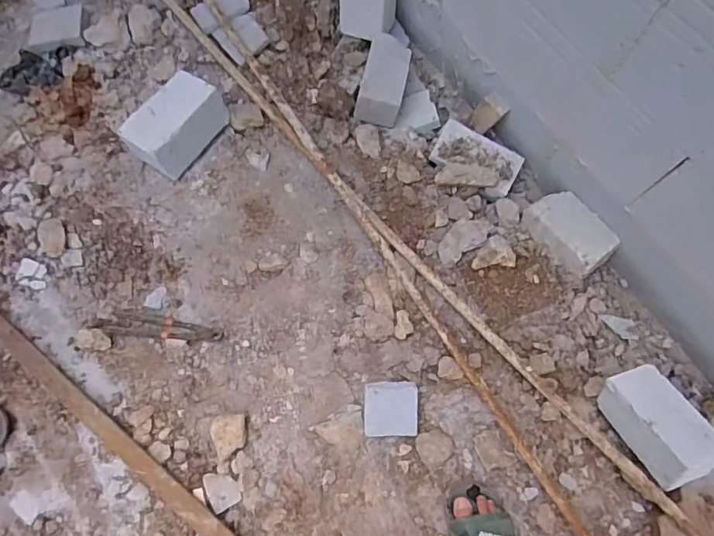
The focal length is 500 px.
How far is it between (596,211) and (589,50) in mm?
349

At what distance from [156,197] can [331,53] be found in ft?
2.01

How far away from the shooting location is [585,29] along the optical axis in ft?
2.77

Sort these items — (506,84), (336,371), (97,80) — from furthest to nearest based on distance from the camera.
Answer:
(97,80), (506,84), (336,371)

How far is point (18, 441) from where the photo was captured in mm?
938

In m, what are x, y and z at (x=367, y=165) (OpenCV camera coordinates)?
(0.024, -0.234, 1.144)

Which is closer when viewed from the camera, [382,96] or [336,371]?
[336,371]

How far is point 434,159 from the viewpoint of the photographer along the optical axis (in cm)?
116.7

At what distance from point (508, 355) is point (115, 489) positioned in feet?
2.59

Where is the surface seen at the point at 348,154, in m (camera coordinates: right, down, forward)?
(-0.019, -0.262, 1.160)

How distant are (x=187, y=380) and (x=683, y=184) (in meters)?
0.98

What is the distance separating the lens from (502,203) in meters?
1.18

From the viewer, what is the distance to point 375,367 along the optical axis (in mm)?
1002

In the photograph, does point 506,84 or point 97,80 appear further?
point 97,80

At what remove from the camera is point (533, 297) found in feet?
3.68

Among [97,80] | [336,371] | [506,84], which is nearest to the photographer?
[336,371]

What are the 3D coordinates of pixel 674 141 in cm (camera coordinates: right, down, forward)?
(51.7, -20.6, 81.8)

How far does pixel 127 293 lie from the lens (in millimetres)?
1052

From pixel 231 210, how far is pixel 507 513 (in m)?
0.82

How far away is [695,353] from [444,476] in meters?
0.61

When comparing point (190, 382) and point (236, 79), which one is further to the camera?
point (236, 79)

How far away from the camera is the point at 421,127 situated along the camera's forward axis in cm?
123.1

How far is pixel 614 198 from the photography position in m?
1.00
